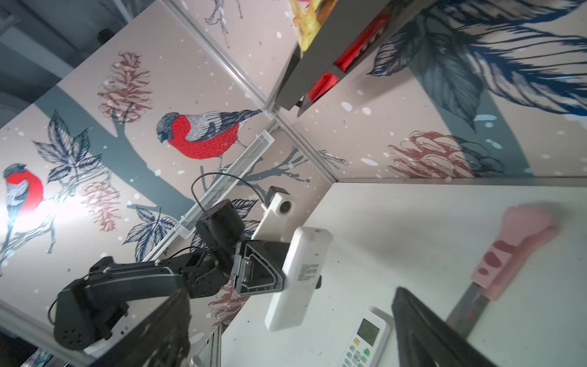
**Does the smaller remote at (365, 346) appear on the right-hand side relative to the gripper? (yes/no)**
yes

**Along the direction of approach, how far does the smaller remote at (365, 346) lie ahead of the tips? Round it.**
Estimated 12 cm.

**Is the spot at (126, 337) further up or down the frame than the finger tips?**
The spot at (126, 337) is further down in the frame.

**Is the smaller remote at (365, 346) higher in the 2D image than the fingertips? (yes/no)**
No.

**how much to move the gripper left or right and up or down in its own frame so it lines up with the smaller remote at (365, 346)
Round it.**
Move 12 cm right and 29 cm down.

